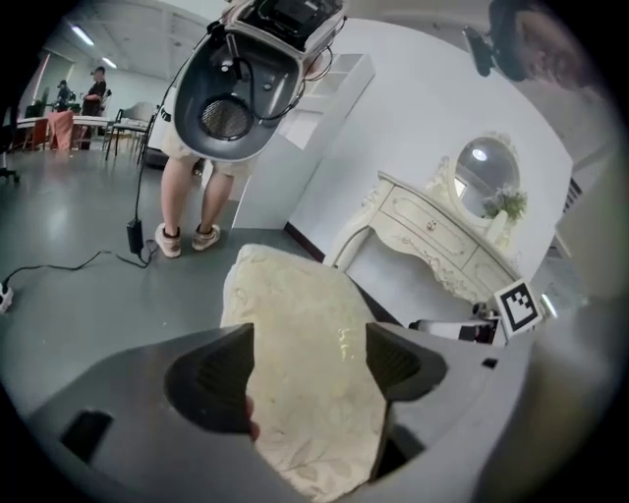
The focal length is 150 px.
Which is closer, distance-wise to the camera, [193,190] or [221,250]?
[221,250]

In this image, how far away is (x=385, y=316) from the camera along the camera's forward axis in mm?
967

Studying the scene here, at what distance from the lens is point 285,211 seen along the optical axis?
4.461 ft

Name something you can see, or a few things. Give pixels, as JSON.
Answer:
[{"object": "cushion", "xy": [295, 335]}]

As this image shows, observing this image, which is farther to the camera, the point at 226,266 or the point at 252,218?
the point at 252,218

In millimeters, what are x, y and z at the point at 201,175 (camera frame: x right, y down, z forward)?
(-1323, -891, 1406)

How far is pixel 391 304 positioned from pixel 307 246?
0.850 meters

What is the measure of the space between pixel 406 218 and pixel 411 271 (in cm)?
56.2

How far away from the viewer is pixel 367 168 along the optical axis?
1.010 meters

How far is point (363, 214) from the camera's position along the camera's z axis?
599 millimetres

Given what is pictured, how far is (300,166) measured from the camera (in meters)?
1.136

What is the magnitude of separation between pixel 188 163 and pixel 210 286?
529 millimetres

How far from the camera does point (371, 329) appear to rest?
7.9 cm

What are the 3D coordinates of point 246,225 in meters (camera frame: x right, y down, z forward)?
(-0.540, -0.200, 1.122)

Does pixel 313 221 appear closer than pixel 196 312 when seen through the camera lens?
No

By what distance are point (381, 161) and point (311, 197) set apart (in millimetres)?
674

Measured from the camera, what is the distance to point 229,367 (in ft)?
0.178

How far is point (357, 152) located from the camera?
3.429 ft
